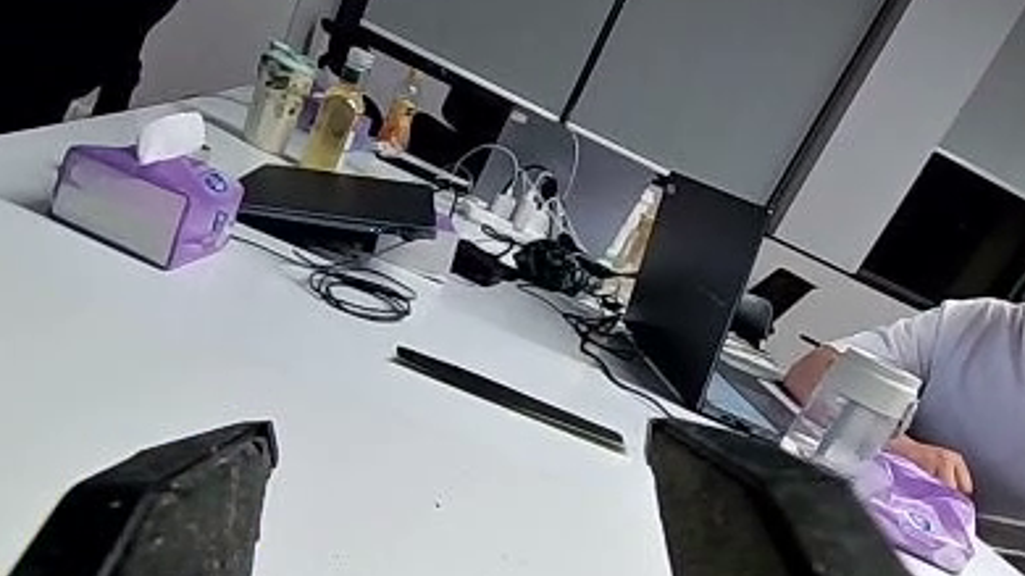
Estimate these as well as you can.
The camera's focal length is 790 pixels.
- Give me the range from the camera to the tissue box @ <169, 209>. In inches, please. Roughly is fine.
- about 22 inches
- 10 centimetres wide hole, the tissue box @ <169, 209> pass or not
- yes
